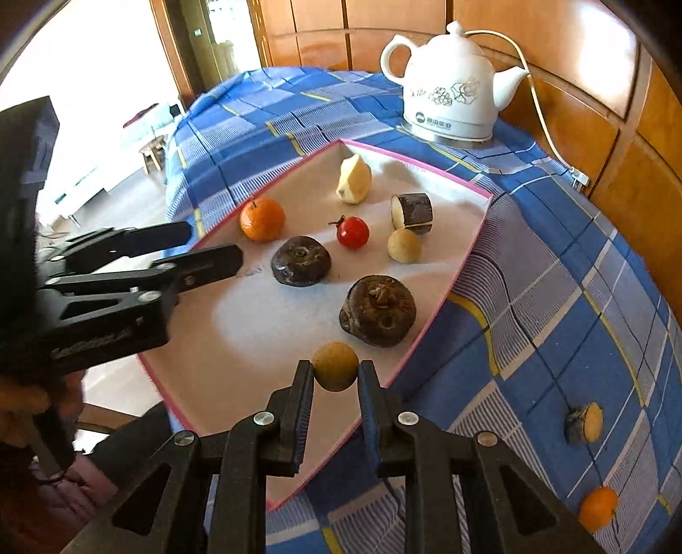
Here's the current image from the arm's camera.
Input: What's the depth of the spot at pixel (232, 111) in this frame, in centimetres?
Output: 52.1 centimetres
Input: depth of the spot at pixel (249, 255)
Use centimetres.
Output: 22.6 centimetres
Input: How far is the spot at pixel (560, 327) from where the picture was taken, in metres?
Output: 0.171 metres
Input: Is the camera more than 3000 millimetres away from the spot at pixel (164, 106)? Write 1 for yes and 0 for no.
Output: 0
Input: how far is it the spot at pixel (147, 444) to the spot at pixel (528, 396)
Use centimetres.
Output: 35.4 centimetres
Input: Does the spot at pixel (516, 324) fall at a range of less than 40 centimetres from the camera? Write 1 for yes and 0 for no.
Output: 1
